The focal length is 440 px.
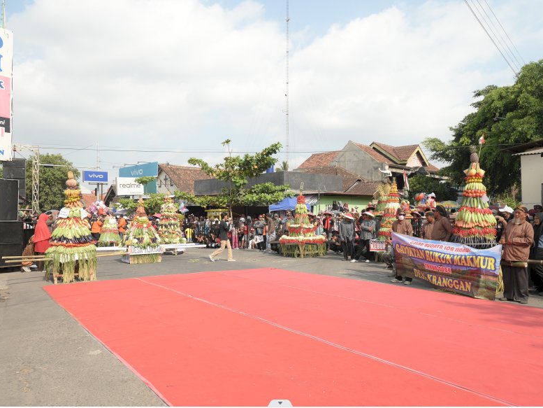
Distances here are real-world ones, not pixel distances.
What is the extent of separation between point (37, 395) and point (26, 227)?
16.7 m

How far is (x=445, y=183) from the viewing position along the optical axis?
3597 cm

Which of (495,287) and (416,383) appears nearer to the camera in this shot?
(416,383)

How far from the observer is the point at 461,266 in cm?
960

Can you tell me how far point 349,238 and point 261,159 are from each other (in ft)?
27.7

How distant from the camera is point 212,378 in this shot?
4787 millimetres

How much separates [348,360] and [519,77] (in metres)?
25.1

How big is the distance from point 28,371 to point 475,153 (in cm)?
983

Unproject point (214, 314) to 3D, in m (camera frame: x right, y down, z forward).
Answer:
(-1.00, 1.95, 7.84)

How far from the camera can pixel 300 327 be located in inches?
272

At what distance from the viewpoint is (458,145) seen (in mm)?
30884

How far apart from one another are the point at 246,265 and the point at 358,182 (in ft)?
76.1

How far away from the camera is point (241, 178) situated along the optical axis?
23975 millimetres

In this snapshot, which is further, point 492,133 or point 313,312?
point 492,133

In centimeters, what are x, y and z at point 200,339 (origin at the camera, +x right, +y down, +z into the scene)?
(-101, 193, 629)

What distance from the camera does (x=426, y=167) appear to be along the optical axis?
48.7 meters

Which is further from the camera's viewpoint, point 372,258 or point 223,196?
point 223,196

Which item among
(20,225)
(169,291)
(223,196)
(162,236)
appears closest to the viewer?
(169,291)

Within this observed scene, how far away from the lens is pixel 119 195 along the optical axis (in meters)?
50.9

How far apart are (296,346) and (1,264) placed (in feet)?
40.8

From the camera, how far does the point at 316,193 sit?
2812 cm

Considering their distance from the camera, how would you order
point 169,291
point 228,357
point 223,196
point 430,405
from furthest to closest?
point 223,196
point 169,291
point 228,357
point 430,405

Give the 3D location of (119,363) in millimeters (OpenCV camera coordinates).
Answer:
(-1820, 1914, 5342)
